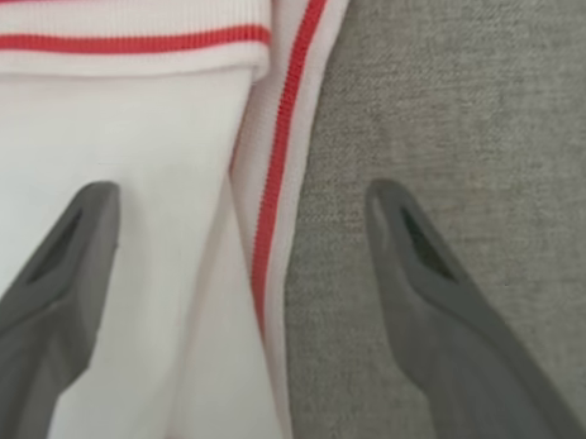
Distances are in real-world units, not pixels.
measured distance the point at (276, 99) to the point at (365, 401): 0.06 m
the point at (276, 99) depth estimate: 0.11 m
more distant: the point at (87, 224) or the point at (385, 409): the point at (385, 409)
